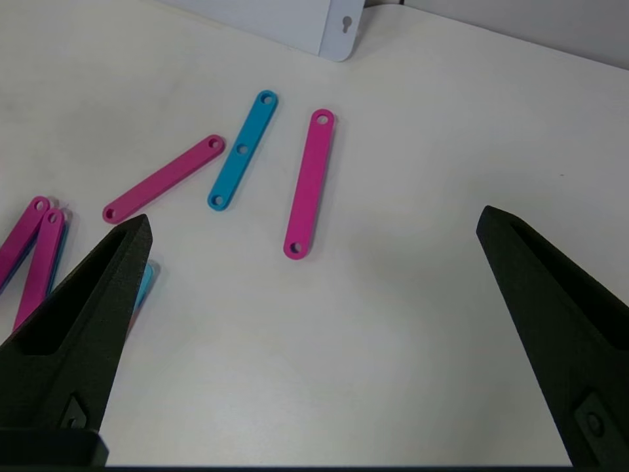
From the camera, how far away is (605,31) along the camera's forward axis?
35.1 centimetres

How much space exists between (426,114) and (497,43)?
90 mm

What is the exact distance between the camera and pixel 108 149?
396mm

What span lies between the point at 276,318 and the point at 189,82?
239 mm

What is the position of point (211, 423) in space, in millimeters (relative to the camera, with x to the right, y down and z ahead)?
(-83, 149, 332)

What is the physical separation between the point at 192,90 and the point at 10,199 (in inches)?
8.17

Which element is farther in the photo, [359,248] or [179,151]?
[179,151]

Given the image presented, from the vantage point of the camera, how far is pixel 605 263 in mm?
338

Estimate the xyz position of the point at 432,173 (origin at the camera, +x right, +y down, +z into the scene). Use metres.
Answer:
(0.097, -0.052, 0.364)

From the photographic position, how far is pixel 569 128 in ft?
1.192

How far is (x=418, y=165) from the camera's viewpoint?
1.204 feet

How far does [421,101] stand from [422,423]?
10.37 inches

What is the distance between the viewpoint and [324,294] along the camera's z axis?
1.145 ft

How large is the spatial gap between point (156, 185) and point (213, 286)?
0.106 m

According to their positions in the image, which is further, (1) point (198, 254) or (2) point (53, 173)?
(2) point (53, 173)

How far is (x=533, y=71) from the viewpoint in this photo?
37.7 centimetres

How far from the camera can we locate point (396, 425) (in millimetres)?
322

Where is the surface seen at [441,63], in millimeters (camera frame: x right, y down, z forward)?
(110, -151, 385)

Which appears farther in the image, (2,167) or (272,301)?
(2,167)

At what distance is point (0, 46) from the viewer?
43.4cm

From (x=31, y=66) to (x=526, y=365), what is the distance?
0.539 metres

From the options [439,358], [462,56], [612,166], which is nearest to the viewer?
[439,358]

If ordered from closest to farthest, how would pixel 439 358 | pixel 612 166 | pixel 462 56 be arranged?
pixel 439 358 < pixel 612 166 < pixel 462 56
